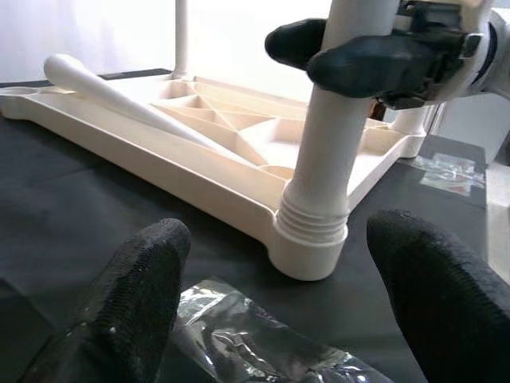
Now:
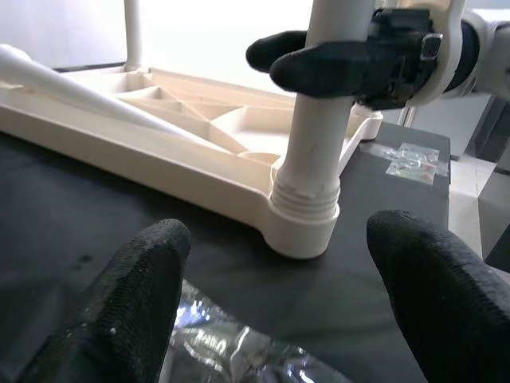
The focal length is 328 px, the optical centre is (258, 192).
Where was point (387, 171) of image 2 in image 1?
[422, 182]
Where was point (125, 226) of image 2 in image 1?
hidden
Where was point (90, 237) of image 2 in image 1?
hidden
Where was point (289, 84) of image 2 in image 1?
moved
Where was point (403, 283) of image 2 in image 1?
on the gripper
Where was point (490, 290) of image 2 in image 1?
on the gripper
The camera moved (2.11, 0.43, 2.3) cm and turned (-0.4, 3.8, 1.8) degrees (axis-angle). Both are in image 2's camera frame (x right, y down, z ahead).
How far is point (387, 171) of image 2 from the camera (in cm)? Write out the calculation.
In image 1: (422, 182)
Lens distortion: small
Without the rotation = (422, 182) rotated by (0.4, -3.8, -1.8) degrees = (395, 175)
Parallax in x = 395 − 387 = 8 px, too small to triangulate
Depth ≈ 42.9 cm
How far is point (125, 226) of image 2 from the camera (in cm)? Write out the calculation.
In image 1: hidden, so can't triangulate
Depth ≈ 25.6 cm
